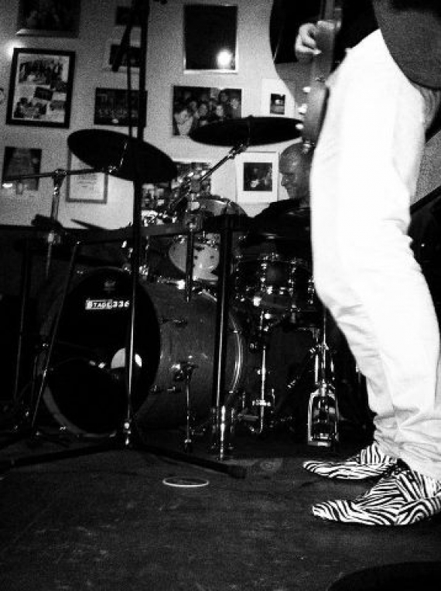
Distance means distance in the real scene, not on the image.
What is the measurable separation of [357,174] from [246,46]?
363 cm

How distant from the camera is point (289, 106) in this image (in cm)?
421

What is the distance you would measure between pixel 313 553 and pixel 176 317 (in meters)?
1.56

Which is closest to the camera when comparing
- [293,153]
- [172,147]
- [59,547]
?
[59,547]

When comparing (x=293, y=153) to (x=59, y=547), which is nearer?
(x=59, y=547)

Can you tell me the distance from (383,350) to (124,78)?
12.3 feet

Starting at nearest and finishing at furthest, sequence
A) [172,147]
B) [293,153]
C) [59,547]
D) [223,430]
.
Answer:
[59,547]
[223,430]
[293,153]
[172,147]

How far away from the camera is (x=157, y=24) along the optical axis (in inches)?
169

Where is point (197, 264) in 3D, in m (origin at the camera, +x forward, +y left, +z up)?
(2.94, 0.12, 0.16)

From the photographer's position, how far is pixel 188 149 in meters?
4.16

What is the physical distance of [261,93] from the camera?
4.21 metres

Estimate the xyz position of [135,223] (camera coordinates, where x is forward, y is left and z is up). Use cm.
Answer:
(177, 28, 23)

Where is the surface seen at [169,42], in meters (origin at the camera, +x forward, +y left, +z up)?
(4.28, 0.40, 1.97)

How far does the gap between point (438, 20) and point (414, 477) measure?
0.82m

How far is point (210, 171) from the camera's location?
2.95m

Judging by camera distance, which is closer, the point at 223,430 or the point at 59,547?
the point at 59,547

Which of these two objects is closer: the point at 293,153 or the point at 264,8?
the point at 293,153

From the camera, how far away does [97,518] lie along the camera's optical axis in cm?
105

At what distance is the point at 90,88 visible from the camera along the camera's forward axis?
4.18 metres

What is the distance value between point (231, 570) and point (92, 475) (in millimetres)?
802

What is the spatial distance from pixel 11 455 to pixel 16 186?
8.75 ft

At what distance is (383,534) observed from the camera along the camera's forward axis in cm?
101

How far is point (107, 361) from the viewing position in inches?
106
